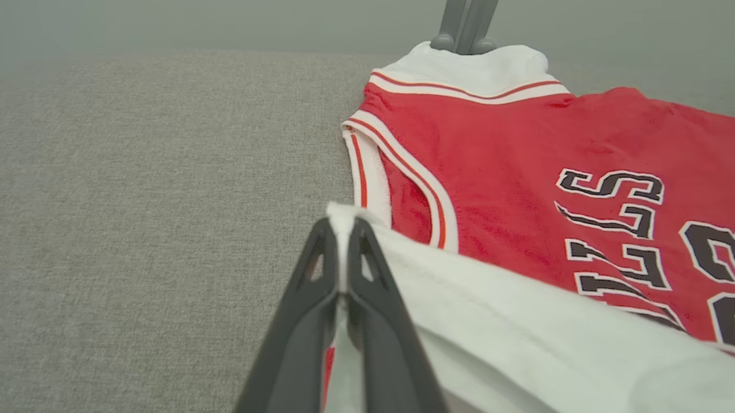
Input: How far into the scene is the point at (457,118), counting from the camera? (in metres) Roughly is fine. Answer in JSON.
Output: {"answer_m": 0.30}
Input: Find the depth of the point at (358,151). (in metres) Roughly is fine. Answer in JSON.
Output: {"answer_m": 0.27}
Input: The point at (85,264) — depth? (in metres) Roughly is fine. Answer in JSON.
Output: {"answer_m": 0.20}
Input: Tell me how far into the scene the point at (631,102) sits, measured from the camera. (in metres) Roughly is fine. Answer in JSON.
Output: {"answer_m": 0.31}
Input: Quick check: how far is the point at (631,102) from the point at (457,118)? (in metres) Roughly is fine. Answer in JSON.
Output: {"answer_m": 0.13}
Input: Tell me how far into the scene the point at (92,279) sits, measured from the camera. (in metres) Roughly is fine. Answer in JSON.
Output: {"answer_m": 0.20}
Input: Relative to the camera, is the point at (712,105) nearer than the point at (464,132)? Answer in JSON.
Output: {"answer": false}
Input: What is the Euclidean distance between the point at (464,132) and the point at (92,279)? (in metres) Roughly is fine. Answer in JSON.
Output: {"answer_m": 0.25}
